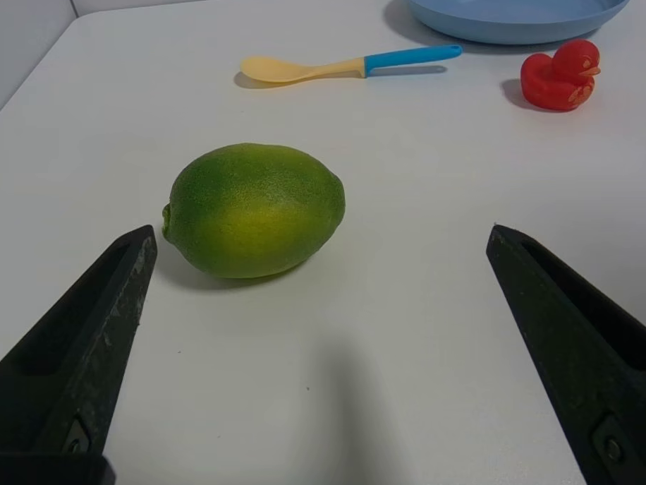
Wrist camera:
Prompt: How far is the table at [433, 332] from me, looking through this camera? Answer in a sentence.
Response: The z-distance from the camera to the table at [433, 332] is 20.7 cm.

Prompt: camera to the spot at [513, 68] distance pls
Answer in a sentence.
Response: The depth at the spot at [513, 68] is 38.0 cm.

Prompt: What's the z-distance of the green fruit at [255, 209] from the camera? Answer in a sentence.
Response: The green fruit at [255, 209] sits 18.9 cm from the camera.

Prompt: Give me the difference in range between the yellow spoon at [341, 66] and the red duck toy at [561, 75], the first being farther. Answer in a sentence.
Response: Subtracting the depth of the red duck toy at [561, 75] from that of the yellow spoon at [341, 66] gives 5.8 cm.

Prompt: Give me the range from the camera to the spot at [245, 385]. Answer in a sentence.
Response: In this image, the depth of the spot at [245, 385] is roughly 18.8 cm.

Prompt: Checking: how far is the table at [433, 332] from the green fruit at [255, 209]? Answer in a sentence.
Response: The straight-line distance between the table at [433, 332] and the green fruit at [255, 209] is 9.6 cm.

Prompt: Answer this for the image: the spot at [110, 49] closer to the camera than the spot at [48, 155]?
Response: No

Prompt: Does the spot at [41, 46] appear deeper in the image than the spot at [645, 330]?
Response: Yes

